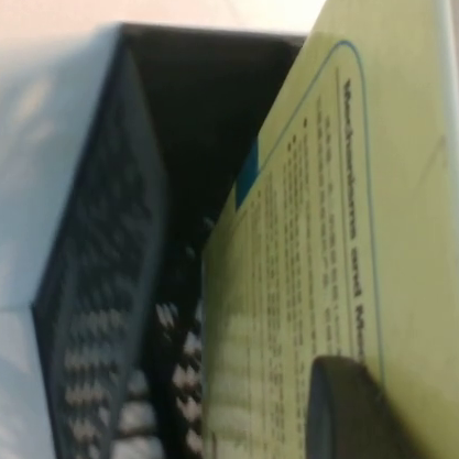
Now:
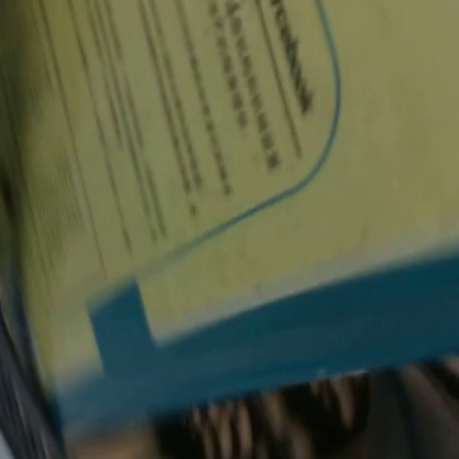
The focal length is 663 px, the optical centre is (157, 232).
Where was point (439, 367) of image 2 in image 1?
on the gripper
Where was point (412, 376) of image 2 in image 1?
on the gripper
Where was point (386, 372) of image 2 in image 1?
on the gripper
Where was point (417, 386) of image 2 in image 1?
on the gripper
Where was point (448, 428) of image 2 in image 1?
on the gripper
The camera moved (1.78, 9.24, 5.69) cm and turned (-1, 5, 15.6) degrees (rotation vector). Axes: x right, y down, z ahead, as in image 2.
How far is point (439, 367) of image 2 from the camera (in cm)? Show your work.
Match in image 1: it moves with the camera, so can't triangulate
Depth ≈ 10.2 cm
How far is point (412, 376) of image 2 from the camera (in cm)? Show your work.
Match in image 1: it moves with the camera, so can't triangulate
Depth ≈ 9.9 cm
